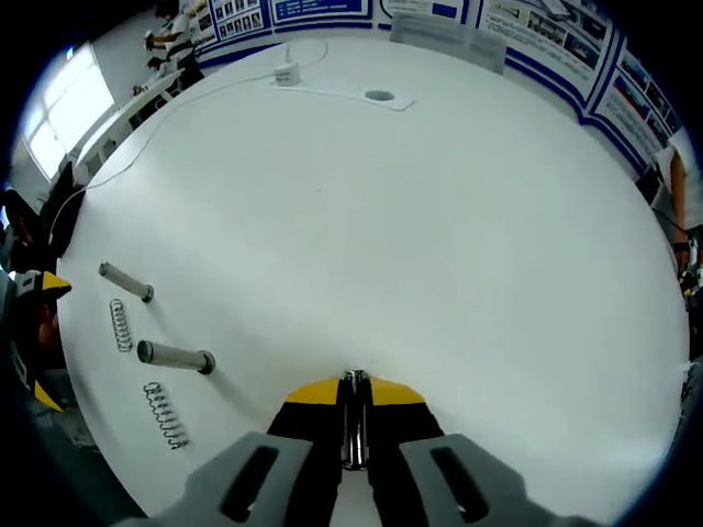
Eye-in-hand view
The point at (221, 339) — depth?
13.0 cm.
Checking: how far is the point at (470, 224) from my camera right now?
16.5 cm.
What's the camera's distance to the point at (337, 101)?
24.9 cm.
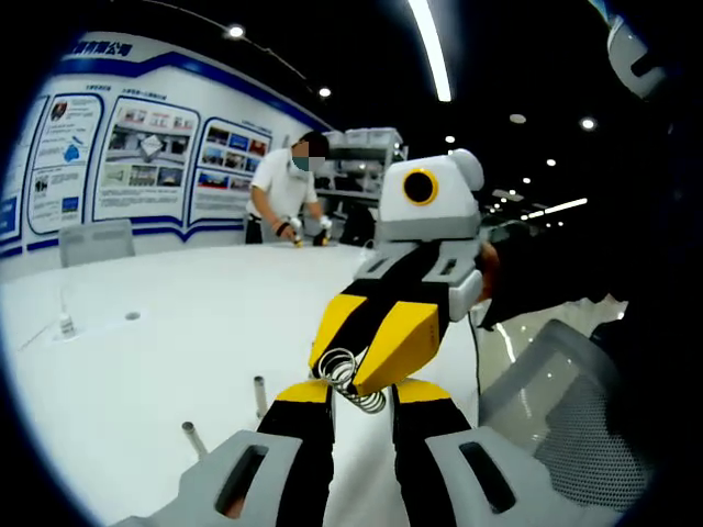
The point at (434, 199) — depth?
15.4 cm.
Checking: how far is the point at (260, 88) from my camera right now?
188.1 cm.
What's the camera's distance to the point at (320, 118)?
294.1 cm.
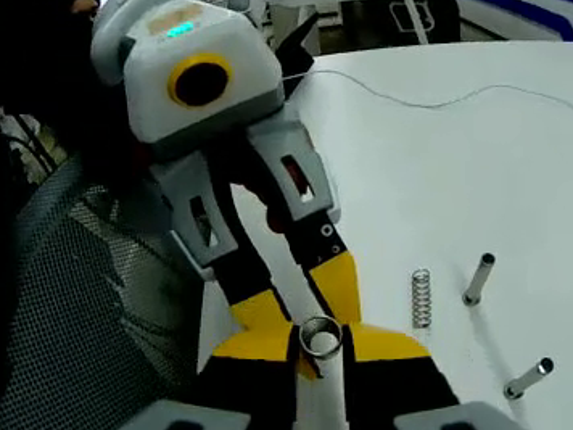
The point at (342, 161) — depth?
42.2 cm.
Checking: how far is the point at (465, 371) from my camera right now?
21.3 cm.
What's the camera's distance to the point at (132, 318)?
28.7 cm.
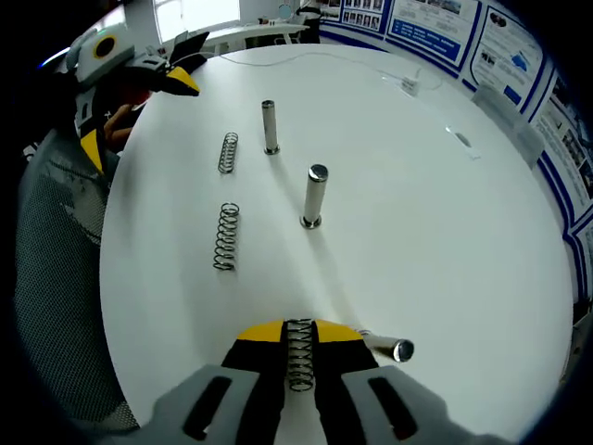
The point at (155, 152) — depth?
19.9 cm.
Checking: how far is the point at (311, 319) from my camera right now?
12.4 cm.
What's the camera's distance to the point at (439, 347)?
11.0 cm.
